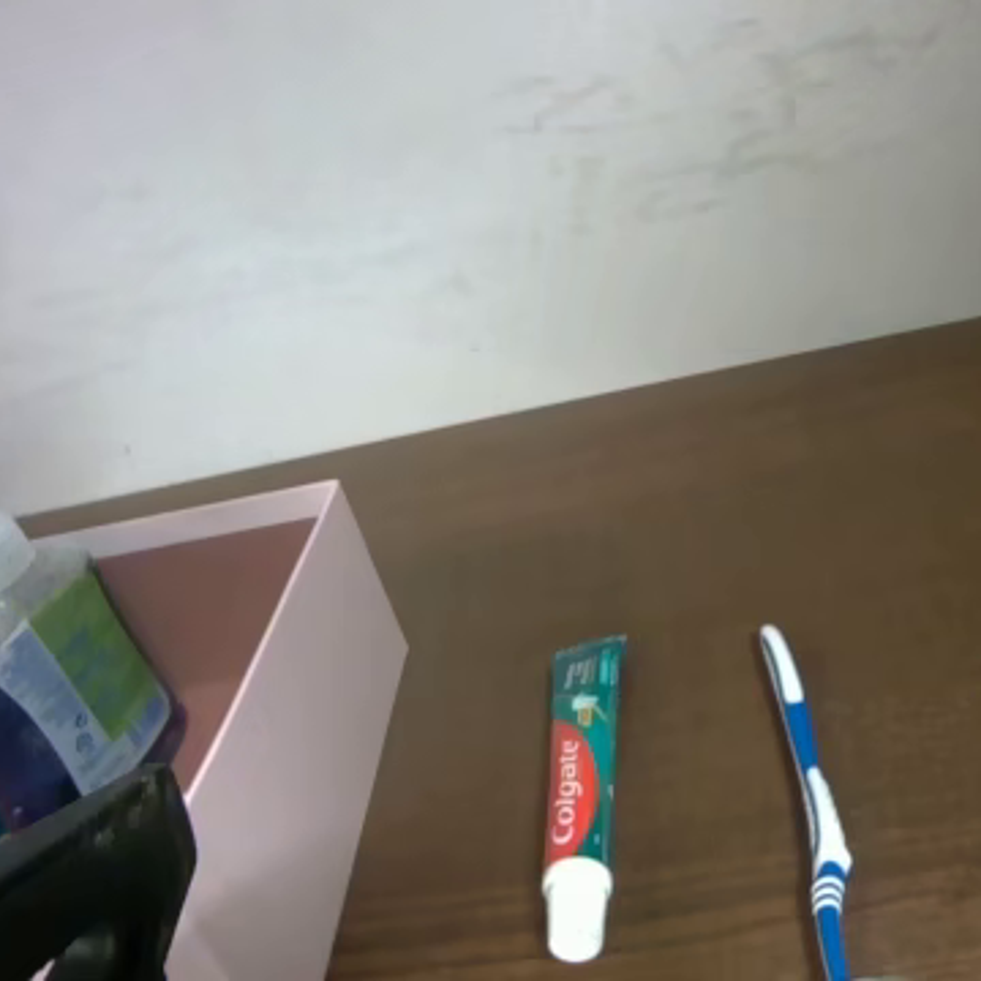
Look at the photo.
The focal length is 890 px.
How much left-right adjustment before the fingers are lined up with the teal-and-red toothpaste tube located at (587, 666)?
1.2 cm to the left

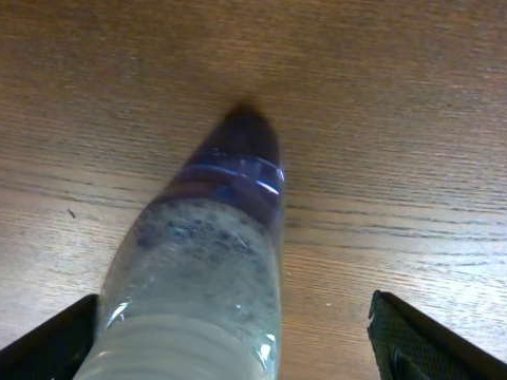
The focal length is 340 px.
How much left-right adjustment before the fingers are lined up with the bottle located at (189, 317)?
1.1 cm to the left

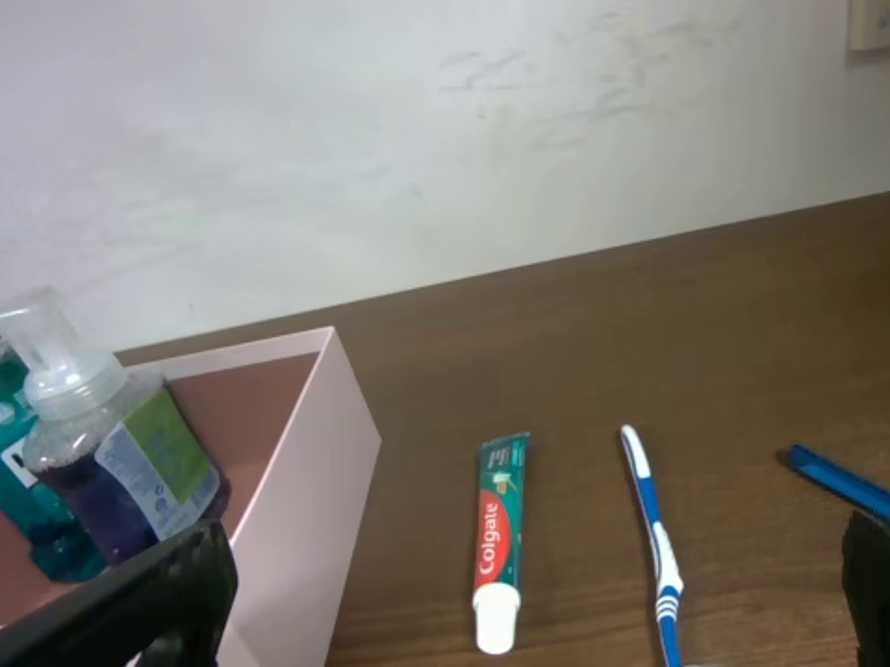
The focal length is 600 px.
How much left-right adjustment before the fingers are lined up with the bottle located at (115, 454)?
21.0 cm to the left

